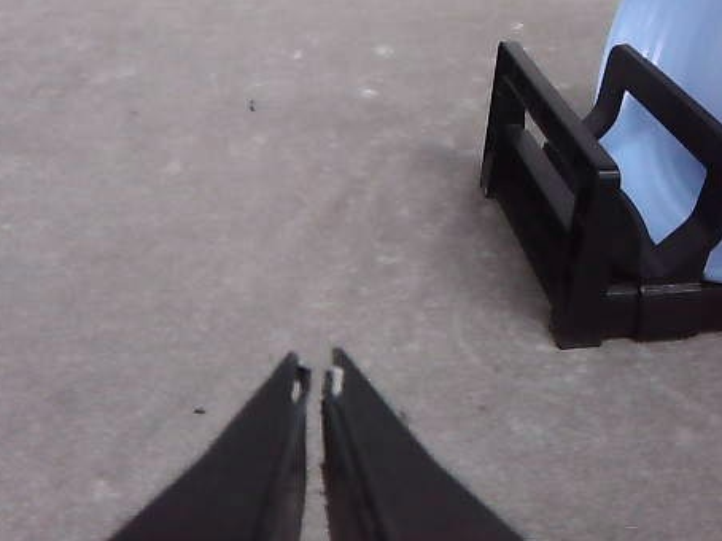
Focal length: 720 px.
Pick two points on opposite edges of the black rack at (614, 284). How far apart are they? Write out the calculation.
True size ~ 13.0 cm
Edges: (627, 46), (650, 340)
Apparent size = sqrt((650 - 627)**2 + (340 - 46)**2) = 295 px
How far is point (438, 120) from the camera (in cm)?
44.1
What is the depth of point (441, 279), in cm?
31.6
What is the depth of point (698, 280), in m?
0.276
